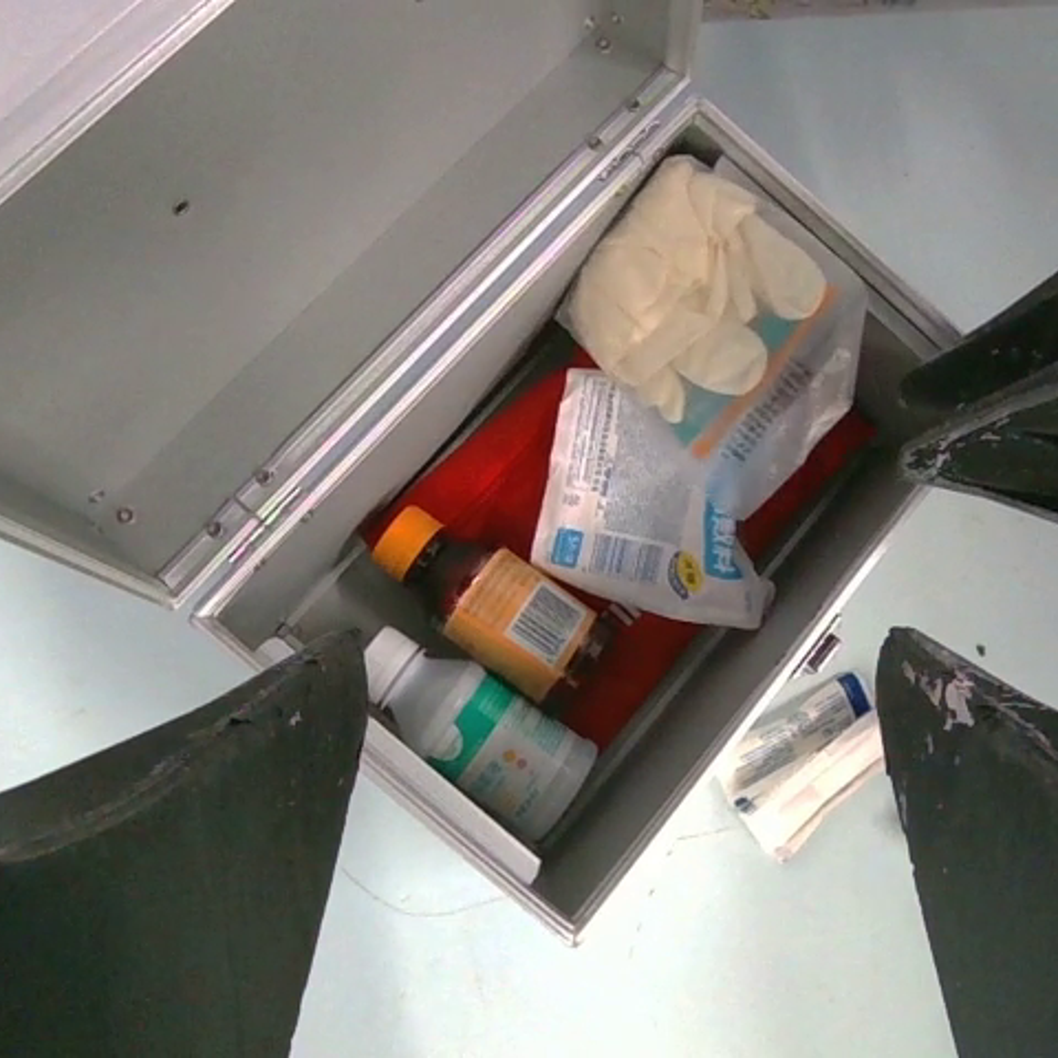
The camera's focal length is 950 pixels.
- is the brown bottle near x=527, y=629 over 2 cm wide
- Yes
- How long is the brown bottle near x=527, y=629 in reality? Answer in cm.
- 9.6 cm
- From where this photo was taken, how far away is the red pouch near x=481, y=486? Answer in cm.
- 39.7 cm
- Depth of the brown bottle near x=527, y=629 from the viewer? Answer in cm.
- 36.9 cm
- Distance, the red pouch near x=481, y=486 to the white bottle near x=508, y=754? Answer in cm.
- 11.1 cm
